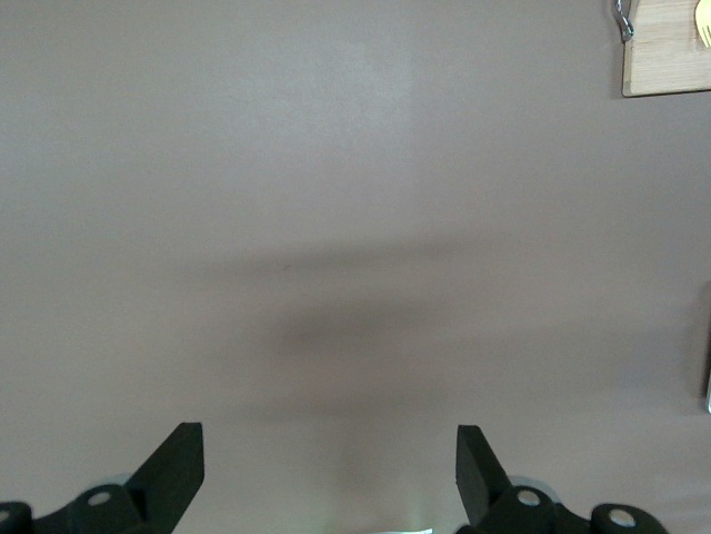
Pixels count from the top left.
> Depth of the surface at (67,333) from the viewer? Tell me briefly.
55.2 centimeters or so.
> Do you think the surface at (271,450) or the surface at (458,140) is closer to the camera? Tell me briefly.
Going with the surface at (458,140).
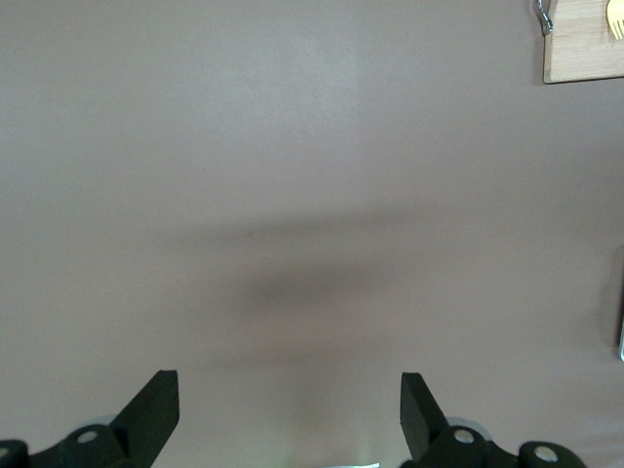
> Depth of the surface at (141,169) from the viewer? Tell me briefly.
51.5 centimeters or so.
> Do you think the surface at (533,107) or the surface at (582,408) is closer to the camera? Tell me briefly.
Going with the surface at (533,107).
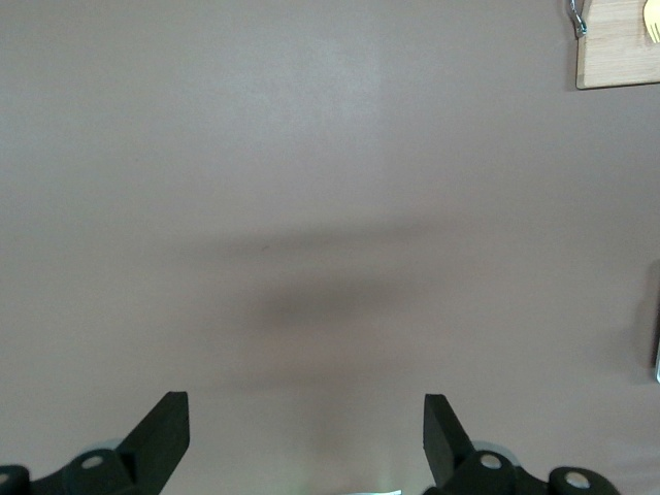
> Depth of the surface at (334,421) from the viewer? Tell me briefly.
61.5 centimeters or so.
